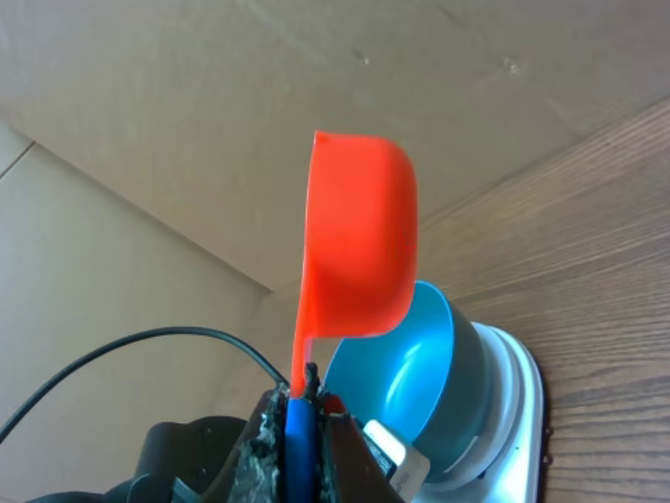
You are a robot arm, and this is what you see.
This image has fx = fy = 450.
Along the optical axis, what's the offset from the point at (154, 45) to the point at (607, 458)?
-258 mm

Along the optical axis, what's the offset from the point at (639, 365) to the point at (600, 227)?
88 mm

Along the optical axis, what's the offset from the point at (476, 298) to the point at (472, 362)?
-159 mm

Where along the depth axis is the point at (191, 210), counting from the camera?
870 mm

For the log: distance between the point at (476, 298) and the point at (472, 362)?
169 mm

